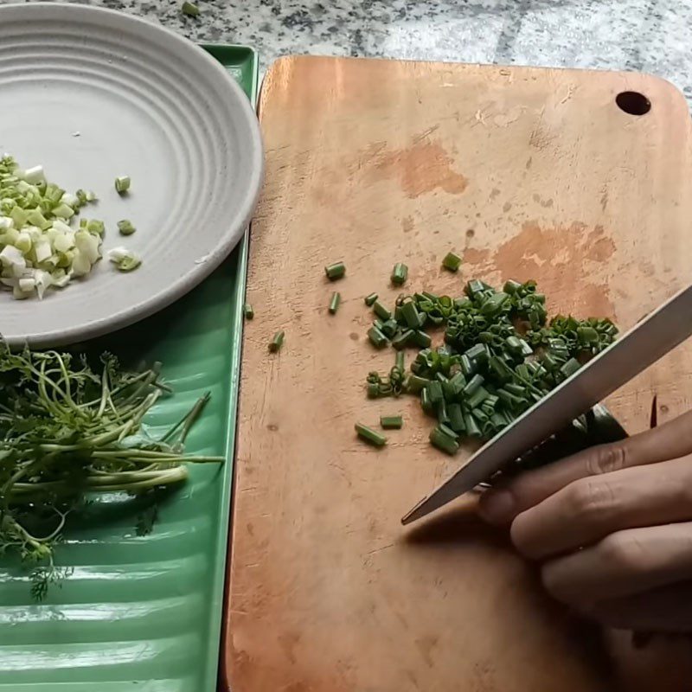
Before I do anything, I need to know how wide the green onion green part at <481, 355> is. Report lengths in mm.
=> 125 millimetres
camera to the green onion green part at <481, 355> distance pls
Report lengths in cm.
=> 68.7 centimetres
